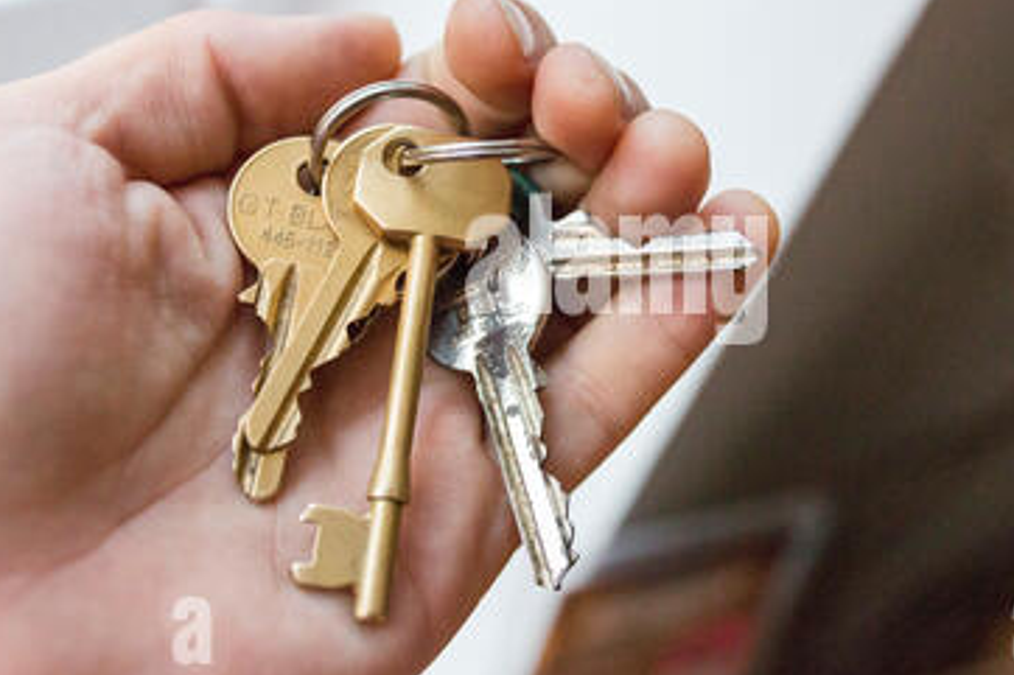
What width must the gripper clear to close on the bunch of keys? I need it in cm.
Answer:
6.7
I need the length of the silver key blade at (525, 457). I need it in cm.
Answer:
3.3
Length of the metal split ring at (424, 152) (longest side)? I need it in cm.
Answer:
3.2
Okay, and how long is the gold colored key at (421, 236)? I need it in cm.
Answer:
6.3
